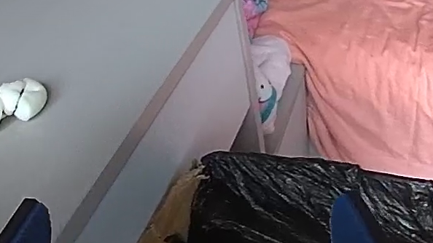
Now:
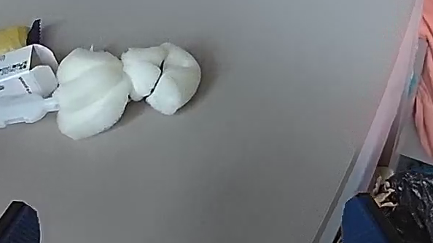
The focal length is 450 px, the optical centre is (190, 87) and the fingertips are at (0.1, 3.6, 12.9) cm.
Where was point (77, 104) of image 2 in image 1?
out of view
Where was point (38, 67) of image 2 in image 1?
out of view
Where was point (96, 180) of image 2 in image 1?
out of view
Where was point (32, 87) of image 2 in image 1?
out of view
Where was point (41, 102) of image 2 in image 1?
out of view
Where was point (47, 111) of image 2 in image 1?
out of view
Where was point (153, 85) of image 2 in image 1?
[16, 103]
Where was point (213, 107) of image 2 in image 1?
[54, 112]
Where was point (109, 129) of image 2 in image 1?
out of view
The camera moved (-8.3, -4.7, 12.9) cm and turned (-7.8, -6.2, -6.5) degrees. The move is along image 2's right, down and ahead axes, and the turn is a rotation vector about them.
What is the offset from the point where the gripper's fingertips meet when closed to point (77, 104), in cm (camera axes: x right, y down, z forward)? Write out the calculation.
In image 1: out of view, so can't triangulate
Depth by eye ~ 21.9 cm
Right of the camera = (x - centre x) * depth / focal length = (77 - 190) * 21.9 / 450 = -5.5 cm
Down from the camera = (y - centre y) * depth / focal length = (104 - 87) * 21.9 / 450 = 0.8 cm
Offset = (right, down, depth) - fingertips = (-5.5, 0.8, 21.9) - (0.1, 3.6, 12.9) = (-5.6, -2.8, 9.0) cm
Between the fingers? no
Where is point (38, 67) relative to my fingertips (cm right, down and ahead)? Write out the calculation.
In image 1: out of view, so can't triangulate
Depth by eye ~ 24.0 cm
Right of the camera ~ -8.4 cm
Down from the camera ~ -1.1 cm
Offset = (right, down, depth) - fingertips = (-8.4, -1.1, 24.0) - (0.1, 3.6, 12.9) = (-8.5, -4.7, 11.1) cm
Between the fingers? no
